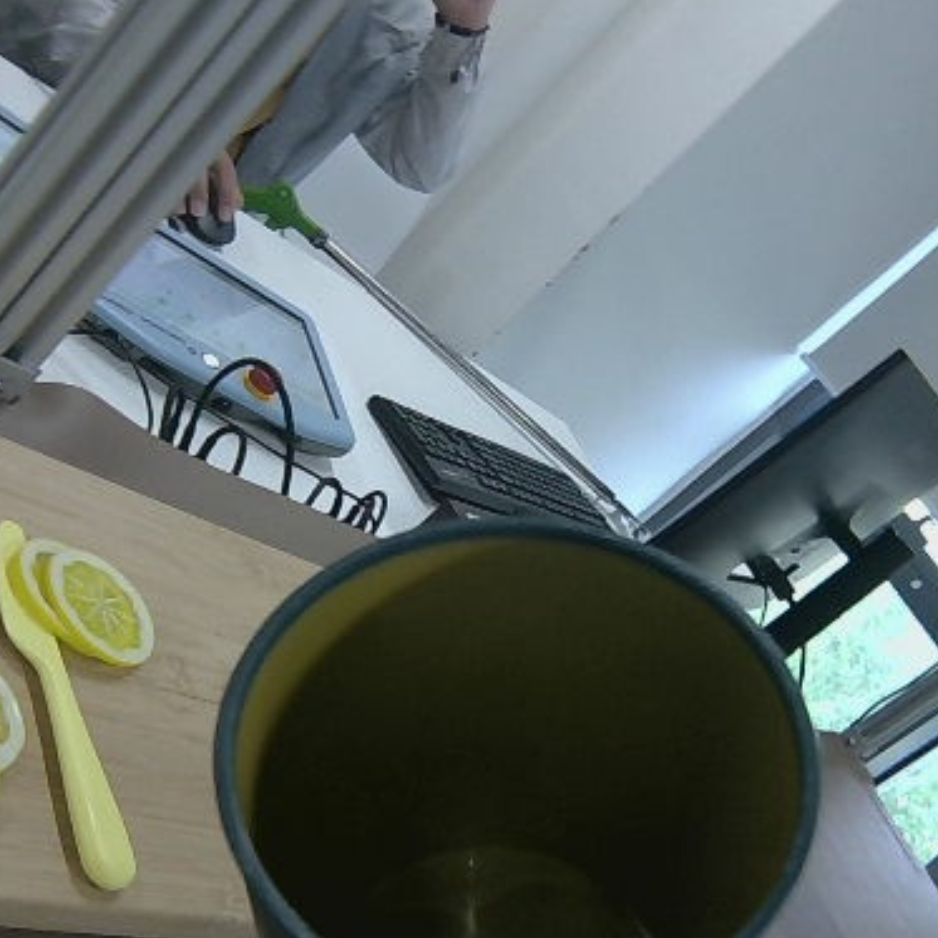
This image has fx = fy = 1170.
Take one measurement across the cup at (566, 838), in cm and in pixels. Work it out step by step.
Physical size ≈ 7.3 cm
Edges: (227, 838), (813, 838)
Apparent size = 813 - 227 = 586 px
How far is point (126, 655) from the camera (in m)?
0.490
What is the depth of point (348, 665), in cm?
18.6
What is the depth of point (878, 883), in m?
1.192
